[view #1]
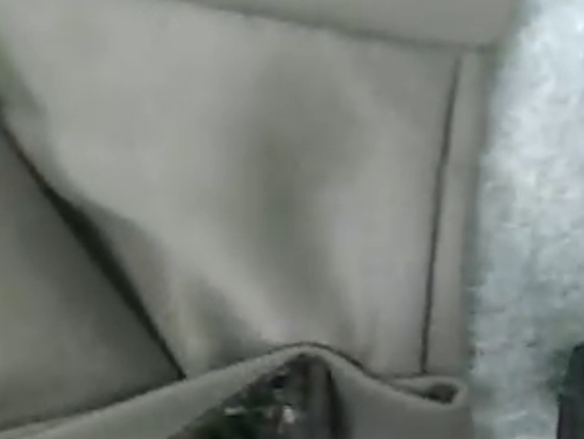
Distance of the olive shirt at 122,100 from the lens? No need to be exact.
112 mm, roughly.
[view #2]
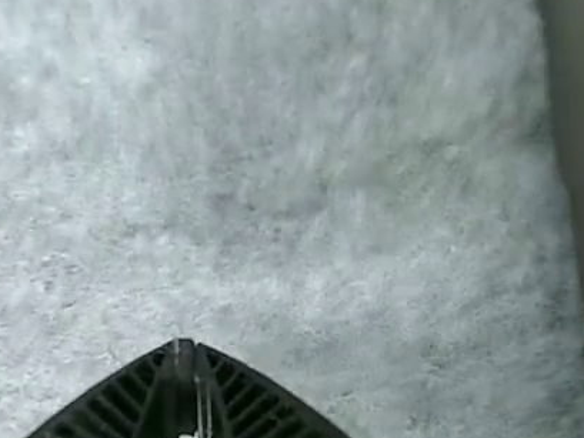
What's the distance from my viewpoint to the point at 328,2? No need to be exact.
About 126 mm.
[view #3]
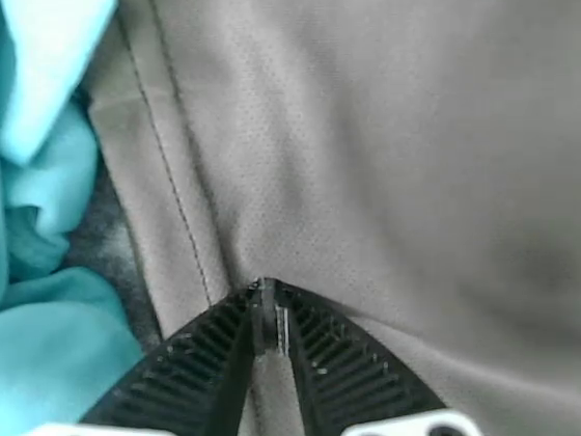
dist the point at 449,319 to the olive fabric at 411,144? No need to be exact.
That's roughly 48 mm.
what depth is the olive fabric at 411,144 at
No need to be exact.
Estimated at 113 mm.
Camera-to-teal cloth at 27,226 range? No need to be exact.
Estimated at 104 mm.
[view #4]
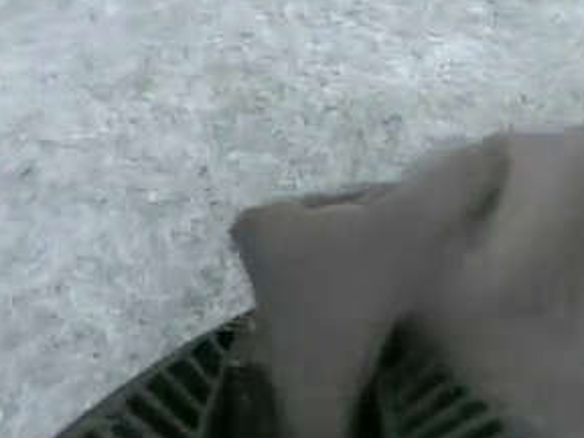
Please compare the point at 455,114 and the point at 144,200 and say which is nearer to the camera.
the point at 144,200
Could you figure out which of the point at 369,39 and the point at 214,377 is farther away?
Looks like the point at 369,39.
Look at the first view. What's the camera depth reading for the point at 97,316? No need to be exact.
Somewhere near 123 mm.
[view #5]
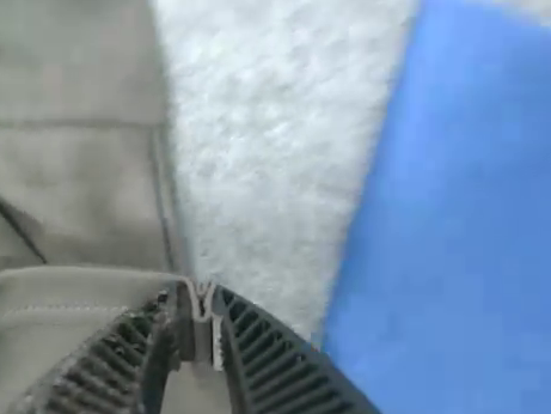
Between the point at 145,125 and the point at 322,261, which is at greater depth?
The point at 322,261 is further away.
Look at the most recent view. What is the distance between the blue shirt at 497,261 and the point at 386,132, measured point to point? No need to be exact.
Roughly 53 mm in a straight line.
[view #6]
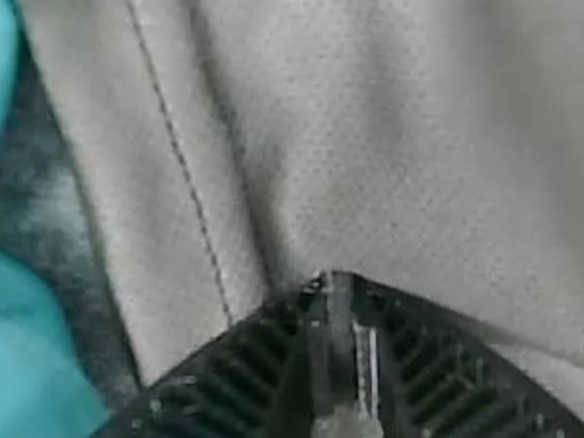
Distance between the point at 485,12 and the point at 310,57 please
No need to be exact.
I'd say 27 mm.
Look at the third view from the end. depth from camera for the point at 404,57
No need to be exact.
288 mm or so.
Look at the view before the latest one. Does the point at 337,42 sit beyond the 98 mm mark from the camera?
yes
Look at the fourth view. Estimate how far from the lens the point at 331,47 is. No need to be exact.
The camera is 277 mm from the point at 331,47.
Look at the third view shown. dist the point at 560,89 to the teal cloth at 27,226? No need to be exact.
About 121 mm apart.
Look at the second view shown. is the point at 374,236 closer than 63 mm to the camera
no
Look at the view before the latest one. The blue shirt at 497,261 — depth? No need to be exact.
Roughly 175 mm from the viewpoint.
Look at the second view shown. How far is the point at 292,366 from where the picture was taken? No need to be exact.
152 mm.
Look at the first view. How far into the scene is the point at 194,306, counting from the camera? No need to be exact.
Estimated at 121 mm.
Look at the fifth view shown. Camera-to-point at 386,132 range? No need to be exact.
It's about 175 mm away.
